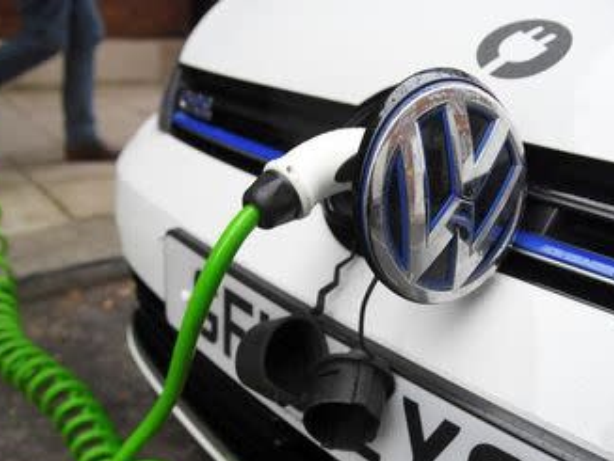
How far from the blue accent stripe at [225, 138] is the vw logo badge at [439, 187]?
1. 32.9 cm 2. 47.6 cm
1

Guess how far the charging plug handle at [304, 177] is from the lens.
1. 218.1 cm 2. 106.7 cm 3. 25.5 cm 4. 52.2 cm
4

For this photo, is the vw logo badge at [439, 187] or the blue accent stripe at [225, 138] closer to the camera?
1. the blue accent stripe 2. the vw logo badge
2

So is the black charging connector at [274, 200] further from the camera than 80 cm, would you say?
1. Yes 2. No
2

In this picture, how far from the camera is the point at [545, 31]?
1. 61.7 cm 2. 16.7 cm 3. 32.1 cm 4. 118.6 cm
1

How far is the point at [304, 55] from me, looking through this camera?
1. 72.9 cm 2. 143.7 cm
1

